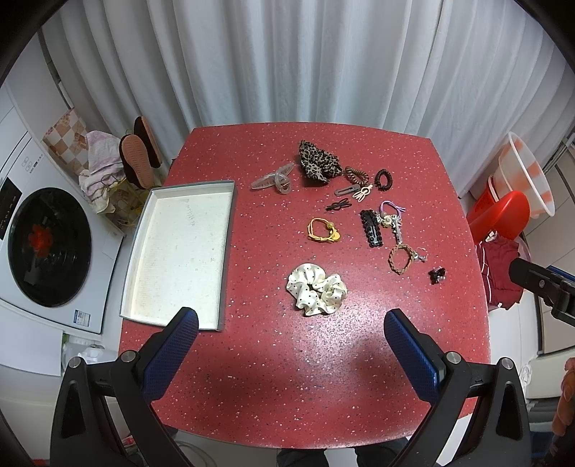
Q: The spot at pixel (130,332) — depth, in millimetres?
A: It's roughly 323 mm from the lens.
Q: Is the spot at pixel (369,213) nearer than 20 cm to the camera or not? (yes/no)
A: no
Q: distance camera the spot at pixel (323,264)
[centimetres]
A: Somewhere near 38 cm.
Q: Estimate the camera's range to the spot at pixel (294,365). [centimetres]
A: Approximately 31 cm.
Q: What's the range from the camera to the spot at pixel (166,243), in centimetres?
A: Maybe 40 cm.
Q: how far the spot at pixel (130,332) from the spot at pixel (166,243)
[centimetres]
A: Around 20 cm.
